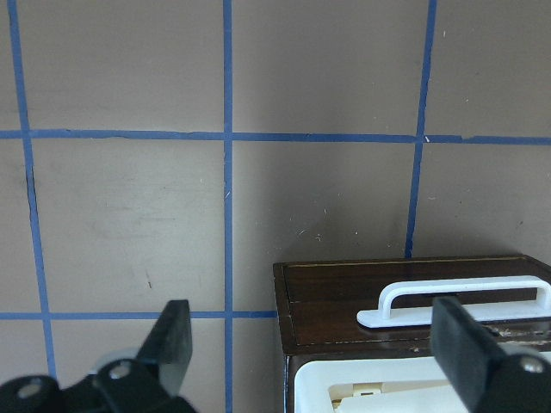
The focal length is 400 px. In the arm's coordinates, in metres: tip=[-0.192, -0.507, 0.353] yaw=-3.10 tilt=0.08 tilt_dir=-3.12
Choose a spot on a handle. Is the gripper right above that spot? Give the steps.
Handle: at (513, 310)
Spot straight below the gripper: (276, 178)
Error right in the image ~ 0.237 m
Error up in the image ~ -0.124 m
Image right, in the arm's axes = (cos(yaw), sin(yaw)) = (cos(-3.10), sin(-3.10)) = (-0.999, -0.042)
Image up, in the arm's axes = (-sin(yaw), cos(yaw)) = (0.042, -0.999)
Move = error right * image right + error up * image up = 0.237 * (-0.999, -0.042) + (-0.124) * (0.042, -0.999) = (-0.242, 0.114) m
New position = tip + move = (-0.192, -0.507) + (-0.242, 0.114) = (-0.434, -0.393) m
Length of the move = sqrt((-0.242)**2 + 0.114**2) = 0.268 m
Lined up (within 0.02 m)? 0.268 >= 0.02, so no
